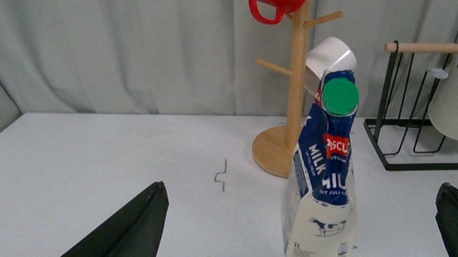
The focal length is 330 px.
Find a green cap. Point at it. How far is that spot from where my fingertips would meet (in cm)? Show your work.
Where the fingertips would meet: at (294, 186), depth ≈ 10.2 cm
Green cap: at (340, 98), depth ≈ 25.4 cm
Forward = object depth - fingertip depth = 25.4 - 10.2 = 15.2 cm
Right of the fingertips ≈ 4.8 cm
Down from the fingertips ≈ -3.5 cm
Distance = sqrt(forward^2 + right^2 + down^2) = sqrt(15.2^2 + 4.8^2 + (-3.5)^2) = 16.3 cm
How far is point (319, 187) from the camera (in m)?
0.263
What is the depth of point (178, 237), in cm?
39.6
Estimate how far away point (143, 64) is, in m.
0.555
